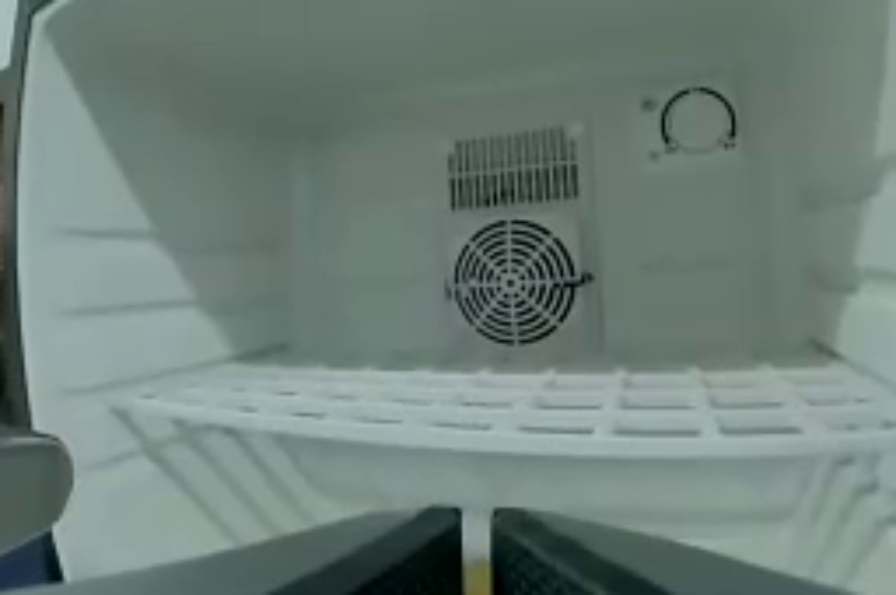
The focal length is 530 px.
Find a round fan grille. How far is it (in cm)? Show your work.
Position in the image: (516, 278)
Opposite edges: (470, 236), (559, 325)
Span in the image = √((559 − 470)² + (325 − 236)²) = 126 px
Physical span ≈ 8.4 cm
Depth = focal length × physical span / span in the image = 530 × 8.4 / 126 = 35.3 cm
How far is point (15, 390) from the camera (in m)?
0.21
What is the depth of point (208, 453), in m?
0.31
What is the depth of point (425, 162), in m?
0.37
